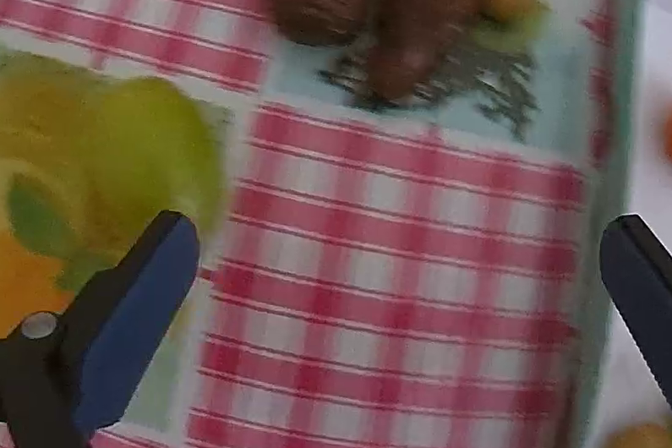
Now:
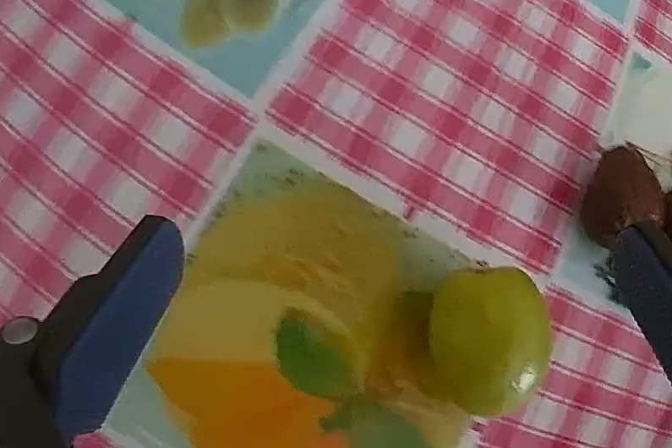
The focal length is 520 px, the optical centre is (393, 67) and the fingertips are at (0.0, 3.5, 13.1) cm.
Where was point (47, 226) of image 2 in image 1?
out of view
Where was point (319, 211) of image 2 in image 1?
[24, 83]
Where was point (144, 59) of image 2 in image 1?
out of view
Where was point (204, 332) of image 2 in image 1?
out of view
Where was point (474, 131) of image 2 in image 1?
out of view
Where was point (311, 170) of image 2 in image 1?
[15, 50]
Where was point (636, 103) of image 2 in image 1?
out of view
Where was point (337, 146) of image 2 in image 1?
[35, 24]
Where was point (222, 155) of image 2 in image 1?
out of view
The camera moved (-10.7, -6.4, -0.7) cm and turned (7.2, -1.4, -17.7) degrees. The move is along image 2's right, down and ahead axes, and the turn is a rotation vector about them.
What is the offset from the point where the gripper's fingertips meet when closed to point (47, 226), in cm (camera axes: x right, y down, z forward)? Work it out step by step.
Same point in image 1: out of view, so can't triangulate
Estimated depth ≈ 13.9 cm
Right of the camera ≈ -11.5 cm
Down from the camera ≈ 5.3 cm
Offset = (right, down, depth) - fingertips = (-11.5, 5.3, 13.9) - (0.0, 3.5, 13.1) = (-11.5, 1.8, 0.8) cm
Is that point where the fingertips would close? no
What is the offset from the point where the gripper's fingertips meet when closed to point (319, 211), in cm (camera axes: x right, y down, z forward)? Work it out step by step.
Same point in image 1: (24, 83)
Lens distortion: too large to triangulate
Estimated depth ≈ 17.0 cm
Right of the camera ≈ -2.5 cm
Down from the camera ≈ 4.9 cm
Offset = (right, down, depth) - fingertips = (-2.5, 4.9, 17.0) - (0.0, 3.5, 13.1) = (-2.5, 1.4, 3.9) cm
Is that point where the fingertips would close? no
